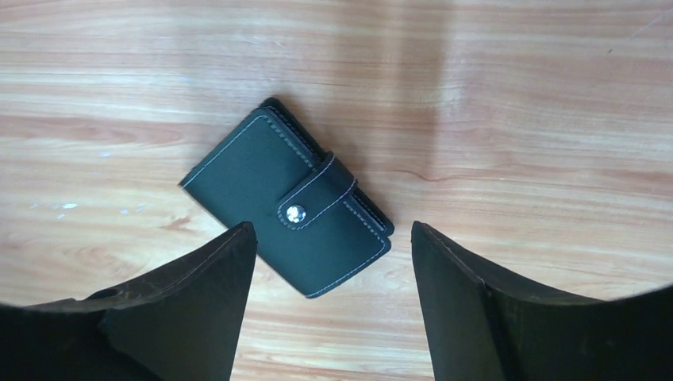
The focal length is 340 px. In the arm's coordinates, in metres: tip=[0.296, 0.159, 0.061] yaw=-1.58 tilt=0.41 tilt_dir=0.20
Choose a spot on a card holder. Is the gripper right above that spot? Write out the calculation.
Card holder: at (270, 182)
Going straight down, the gripper lands at: (327, 198)
Error right in the image ≈ -0.031 m
Error up in the image ≈ 0.006 m
Image right, in the arm's axes = (cos(yaw), sin(yaw)) = (cos(-1.58), sin(-1.58)) = (-0.009, -1.000)
Image up, in the arm's axes = (-sin(yaw), cos(yaw)) = (1.000, -0.009)
Move = error right · image right + error up · image up = -0.031 · (-0.009, -1.000) + 0.006 · (1.000, -0.009) = (0.006, 0.031) m
New position = tip + move = (0.296, 0.159) + (0.006, 0.031) = (0.302, 0.190) m
Length of the move = √(0.006² + 0.031²) = 0.032 m
Lined up (within 0.02 m)? 0.032 ≥ 0.02, so no
